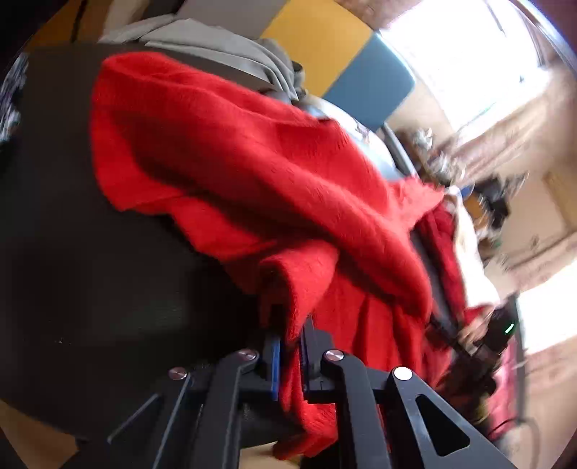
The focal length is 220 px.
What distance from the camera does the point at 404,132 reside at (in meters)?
1.229

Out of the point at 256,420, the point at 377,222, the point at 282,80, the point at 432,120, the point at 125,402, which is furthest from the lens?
the point at 432,120

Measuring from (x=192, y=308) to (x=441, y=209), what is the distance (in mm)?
630

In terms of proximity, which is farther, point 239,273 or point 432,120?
point 432,120

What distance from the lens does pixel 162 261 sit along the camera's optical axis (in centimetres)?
13.7

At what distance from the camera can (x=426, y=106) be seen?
1049mm

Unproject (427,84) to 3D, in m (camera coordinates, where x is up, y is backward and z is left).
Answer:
(1.077, -0.912, -0.908)

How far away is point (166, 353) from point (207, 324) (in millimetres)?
35

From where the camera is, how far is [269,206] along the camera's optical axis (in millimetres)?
148

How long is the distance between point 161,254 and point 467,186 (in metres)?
2.208

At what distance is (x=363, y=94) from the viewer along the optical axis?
805 millimetres

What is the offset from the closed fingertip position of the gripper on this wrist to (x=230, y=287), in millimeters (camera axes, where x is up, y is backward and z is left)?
(8, -27, 41)

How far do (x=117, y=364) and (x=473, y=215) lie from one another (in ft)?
8.208

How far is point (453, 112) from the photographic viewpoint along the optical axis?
3.457 feet

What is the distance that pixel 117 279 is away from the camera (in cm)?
11.3

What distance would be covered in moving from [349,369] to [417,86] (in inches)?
63.45

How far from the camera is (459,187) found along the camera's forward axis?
1.290 m

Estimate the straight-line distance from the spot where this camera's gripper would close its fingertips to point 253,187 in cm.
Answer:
7.9

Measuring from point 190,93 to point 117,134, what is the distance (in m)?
0.073

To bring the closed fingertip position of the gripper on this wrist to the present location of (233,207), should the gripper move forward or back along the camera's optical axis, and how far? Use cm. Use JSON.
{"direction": "forward", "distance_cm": 3.2}

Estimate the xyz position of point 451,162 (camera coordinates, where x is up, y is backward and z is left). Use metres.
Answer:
(0.638, -1.176, -1.179)

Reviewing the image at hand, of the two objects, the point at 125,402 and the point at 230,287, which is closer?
the point at 125,402

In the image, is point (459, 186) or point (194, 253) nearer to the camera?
point (194, 253)

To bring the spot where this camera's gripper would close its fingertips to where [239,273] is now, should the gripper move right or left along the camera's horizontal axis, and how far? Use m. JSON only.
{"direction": "left", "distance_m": 0.035}

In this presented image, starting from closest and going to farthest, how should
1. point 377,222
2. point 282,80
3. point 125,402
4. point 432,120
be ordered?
point 125,402, point 377,222, point 282,80, point 432,120

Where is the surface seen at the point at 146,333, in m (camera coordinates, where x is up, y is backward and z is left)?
(-0.052, -0.112, 0.089)

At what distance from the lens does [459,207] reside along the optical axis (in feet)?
1.668
